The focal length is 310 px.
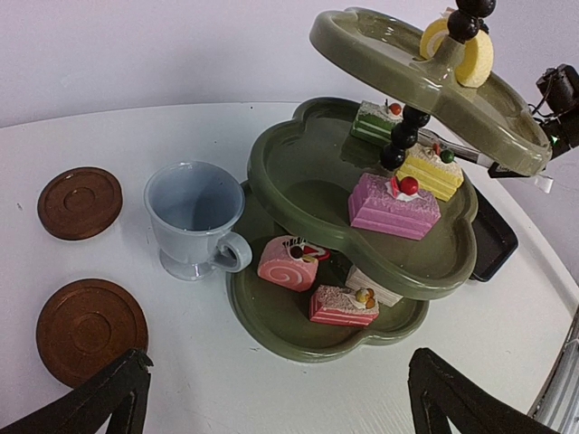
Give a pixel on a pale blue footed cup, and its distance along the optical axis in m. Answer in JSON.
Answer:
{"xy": [193, 217], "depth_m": 0.310}

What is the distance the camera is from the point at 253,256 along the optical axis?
33.6 cm

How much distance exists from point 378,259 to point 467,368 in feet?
0.861

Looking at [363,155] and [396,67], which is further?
[363,155]

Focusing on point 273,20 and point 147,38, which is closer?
point 147,38

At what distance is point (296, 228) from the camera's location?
0.214 meters

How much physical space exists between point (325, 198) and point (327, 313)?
122 millimetres

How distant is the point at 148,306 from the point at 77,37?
0.407m

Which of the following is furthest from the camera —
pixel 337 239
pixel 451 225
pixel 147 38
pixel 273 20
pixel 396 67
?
pixel 273 20

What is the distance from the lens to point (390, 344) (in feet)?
1.005

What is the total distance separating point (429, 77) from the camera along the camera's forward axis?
13.3 cm

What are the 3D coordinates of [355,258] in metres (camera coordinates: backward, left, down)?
(-0.205, -0.051, 0.032)

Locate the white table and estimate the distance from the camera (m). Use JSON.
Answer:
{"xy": [136, 136], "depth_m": 0.424}

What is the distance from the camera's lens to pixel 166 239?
245mm

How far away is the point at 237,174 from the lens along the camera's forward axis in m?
0.425

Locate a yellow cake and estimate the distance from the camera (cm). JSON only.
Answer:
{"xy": [432, 172], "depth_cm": 26.2}

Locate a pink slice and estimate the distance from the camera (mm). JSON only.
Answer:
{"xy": [342, 306], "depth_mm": 291}

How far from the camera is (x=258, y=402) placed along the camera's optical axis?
23.6 cm

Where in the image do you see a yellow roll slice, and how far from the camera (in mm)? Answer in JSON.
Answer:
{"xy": [477, 63], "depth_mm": 182}

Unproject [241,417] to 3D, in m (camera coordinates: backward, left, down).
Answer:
(-0.223, 0.034, 0.178)

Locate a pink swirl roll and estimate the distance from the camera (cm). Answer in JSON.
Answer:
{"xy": [288, 262], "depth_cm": 30.1}

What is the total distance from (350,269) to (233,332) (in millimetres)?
149

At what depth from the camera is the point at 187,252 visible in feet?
0.842
